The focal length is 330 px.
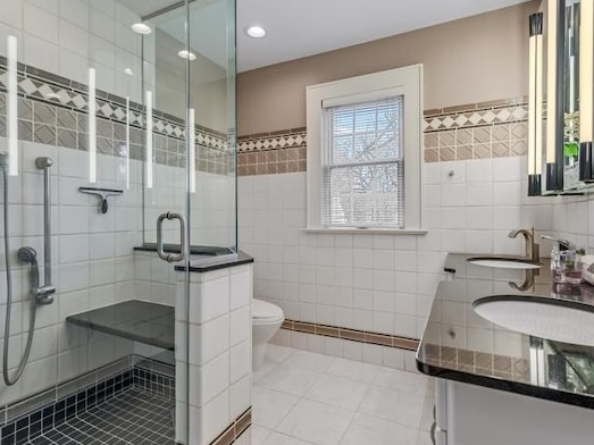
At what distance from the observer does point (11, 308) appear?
59.0 inches

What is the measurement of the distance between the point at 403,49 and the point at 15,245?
2652 mm

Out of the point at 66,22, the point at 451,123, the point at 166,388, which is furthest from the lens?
the point at 451,123

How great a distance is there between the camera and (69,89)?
5.62 ft

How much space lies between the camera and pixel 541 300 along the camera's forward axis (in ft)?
3.47

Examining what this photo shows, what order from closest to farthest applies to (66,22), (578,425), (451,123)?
(578,425), (66,22), (451,123)

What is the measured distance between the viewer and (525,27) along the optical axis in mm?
2058

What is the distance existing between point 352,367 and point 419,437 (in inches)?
32.2

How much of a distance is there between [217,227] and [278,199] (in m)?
1.29

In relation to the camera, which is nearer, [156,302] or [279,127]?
[156,302]

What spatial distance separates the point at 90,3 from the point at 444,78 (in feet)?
7.35

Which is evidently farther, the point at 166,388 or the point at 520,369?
the point at 166,388

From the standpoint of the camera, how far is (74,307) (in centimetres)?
170

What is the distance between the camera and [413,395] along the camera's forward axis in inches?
80.8

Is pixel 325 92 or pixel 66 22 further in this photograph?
pixel 325 92

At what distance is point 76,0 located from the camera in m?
1.74

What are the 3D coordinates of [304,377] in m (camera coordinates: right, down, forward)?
(0.06, 1.08, 2.31)

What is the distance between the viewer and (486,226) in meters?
2.18

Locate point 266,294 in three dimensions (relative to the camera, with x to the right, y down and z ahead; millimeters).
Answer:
(-271, 640, 2935)

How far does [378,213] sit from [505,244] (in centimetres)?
85

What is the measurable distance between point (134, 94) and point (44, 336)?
1408mm

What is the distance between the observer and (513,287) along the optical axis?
119cm

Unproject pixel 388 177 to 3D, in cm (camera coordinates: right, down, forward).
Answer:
(70, -34, 248)
